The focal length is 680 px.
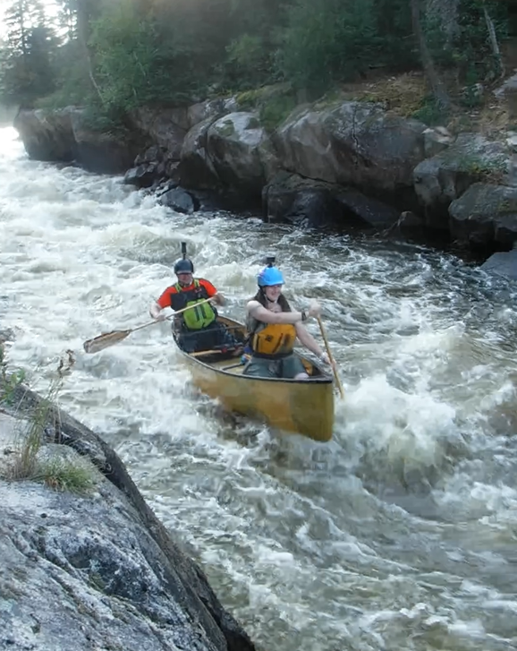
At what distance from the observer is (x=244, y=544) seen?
4.98 m

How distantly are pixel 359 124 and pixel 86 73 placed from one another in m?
15.2

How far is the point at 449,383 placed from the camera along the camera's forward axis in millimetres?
7340

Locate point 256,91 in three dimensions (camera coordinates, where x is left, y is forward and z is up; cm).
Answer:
(5, 1628, 562)

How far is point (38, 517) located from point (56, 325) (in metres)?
7.18

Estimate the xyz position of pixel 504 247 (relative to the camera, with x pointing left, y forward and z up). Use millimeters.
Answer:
(-3910, 10727, 1235)

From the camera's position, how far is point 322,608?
14.3 feet

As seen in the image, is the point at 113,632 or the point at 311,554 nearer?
the point at 113,632

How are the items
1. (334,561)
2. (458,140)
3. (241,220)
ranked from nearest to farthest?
(334,561) < (458,140) < (241,220)

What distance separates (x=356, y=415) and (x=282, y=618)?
8.65 ft

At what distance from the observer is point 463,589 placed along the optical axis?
4.52 m

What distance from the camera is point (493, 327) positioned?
8734mm

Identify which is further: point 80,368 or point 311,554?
point 80,368

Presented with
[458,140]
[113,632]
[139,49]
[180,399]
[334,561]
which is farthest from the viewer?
[139,49]

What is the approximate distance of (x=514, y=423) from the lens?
21.2 ft

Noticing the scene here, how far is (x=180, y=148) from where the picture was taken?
18.2 meters

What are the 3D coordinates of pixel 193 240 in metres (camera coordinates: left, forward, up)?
(1.27, 13.29, 1.67)

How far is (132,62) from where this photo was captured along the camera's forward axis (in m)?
19.1

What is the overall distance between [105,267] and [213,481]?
23.6 ft

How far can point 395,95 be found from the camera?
13.3 metres

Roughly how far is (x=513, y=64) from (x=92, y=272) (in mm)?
9034

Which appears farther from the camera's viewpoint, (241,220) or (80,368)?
(241,220)

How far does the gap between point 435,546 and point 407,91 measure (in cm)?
1060
